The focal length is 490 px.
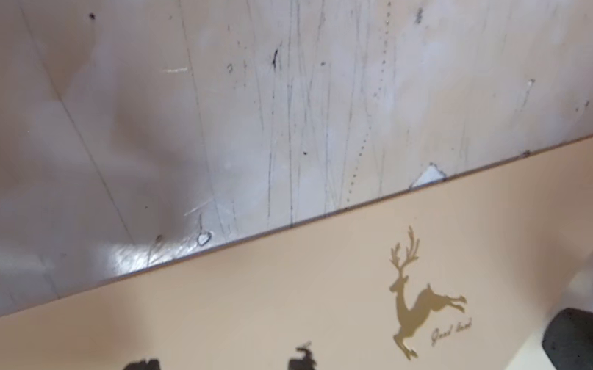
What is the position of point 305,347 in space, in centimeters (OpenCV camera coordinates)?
(0.1, 4.2, 14.7)

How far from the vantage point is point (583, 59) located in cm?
16.9

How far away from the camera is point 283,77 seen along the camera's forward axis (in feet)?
0.358

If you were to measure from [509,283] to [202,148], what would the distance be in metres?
0.134

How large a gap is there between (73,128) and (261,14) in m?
0.044

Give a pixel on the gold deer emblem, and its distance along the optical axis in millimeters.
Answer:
[414, 316], 170 millimeters

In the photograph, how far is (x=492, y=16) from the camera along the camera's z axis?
0.138 metres

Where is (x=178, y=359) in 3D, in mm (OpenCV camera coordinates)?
(-30, 39, 123)

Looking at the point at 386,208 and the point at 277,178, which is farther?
the point at 386,208

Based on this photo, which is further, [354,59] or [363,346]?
[363,346]

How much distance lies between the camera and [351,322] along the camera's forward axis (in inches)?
6.07

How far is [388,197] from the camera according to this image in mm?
144

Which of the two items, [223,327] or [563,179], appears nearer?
[223,327]

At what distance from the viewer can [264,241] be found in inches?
4.89

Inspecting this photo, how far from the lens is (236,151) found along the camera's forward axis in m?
0.110

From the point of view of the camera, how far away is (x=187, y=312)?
0.119m

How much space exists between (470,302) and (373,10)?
0.109 metres

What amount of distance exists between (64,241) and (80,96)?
0.029 metres
